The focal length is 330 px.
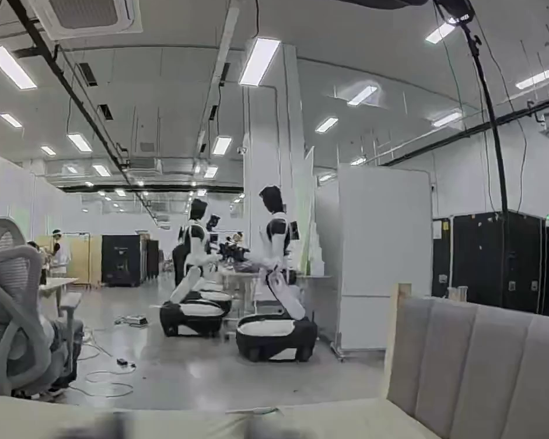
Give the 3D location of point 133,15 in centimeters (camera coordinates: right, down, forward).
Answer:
(-121.1, -205.5, 268.0)

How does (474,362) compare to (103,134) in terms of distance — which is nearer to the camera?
(474,362)

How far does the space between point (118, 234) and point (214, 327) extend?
4530mm

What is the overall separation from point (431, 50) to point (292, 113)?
10.279 ft

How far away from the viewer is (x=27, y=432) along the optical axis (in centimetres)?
52.4

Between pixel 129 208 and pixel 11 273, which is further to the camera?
pixel 129 208

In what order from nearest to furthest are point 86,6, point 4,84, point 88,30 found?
point 86,6
point 88,30
point 4,84

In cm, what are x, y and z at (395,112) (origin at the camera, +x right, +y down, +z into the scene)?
(294.4, -253.7, 749.7)

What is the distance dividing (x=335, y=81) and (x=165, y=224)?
5010 millimetres

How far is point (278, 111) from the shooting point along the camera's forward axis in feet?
20.139

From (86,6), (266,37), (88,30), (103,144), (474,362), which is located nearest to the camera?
(474,362)

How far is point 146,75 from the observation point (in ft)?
20.204

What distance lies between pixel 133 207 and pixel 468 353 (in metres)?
7.566

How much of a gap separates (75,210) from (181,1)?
513.1 centimetres

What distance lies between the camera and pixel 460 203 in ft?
21.789

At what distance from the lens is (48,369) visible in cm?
100.7

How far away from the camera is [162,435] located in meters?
0.655

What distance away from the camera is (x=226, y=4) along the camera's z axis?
14.725 feet

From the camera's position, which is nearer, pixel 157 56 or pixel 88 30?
pixel 88 30

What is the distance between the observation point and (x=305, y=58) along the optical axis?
6.388 m

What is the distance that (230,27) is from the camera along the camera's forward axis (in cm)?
425.7

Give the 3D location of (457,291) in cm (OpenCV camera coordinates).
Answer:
(219.7, 73.6, 356.5)

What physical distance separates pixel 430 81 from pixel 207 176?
567.3 cm
